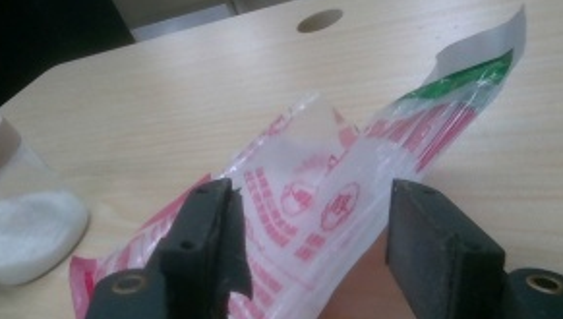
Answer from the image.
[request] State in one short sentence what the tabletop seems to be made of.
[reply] It seems to be made of pale wood or a wood-look laminate.
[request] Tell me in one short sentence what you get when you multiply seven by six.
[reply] Seven multiplied by six is forty-two.
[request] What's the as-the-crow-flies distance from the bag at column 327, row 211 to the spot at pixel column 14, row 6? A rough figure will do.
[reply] approximately 51 inches
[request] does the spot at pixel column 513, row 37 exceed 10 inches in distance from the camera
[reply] no
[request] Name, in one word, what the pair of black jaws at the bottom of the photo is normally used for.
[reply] Gripping
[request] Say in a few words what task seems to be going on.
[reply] Picking up a plastic wrapper
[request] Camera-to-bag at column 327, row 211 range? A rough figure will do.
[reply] approximately 6 inches
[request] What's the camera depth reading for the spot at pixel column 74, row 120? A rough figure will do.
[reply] approximately 19 inches
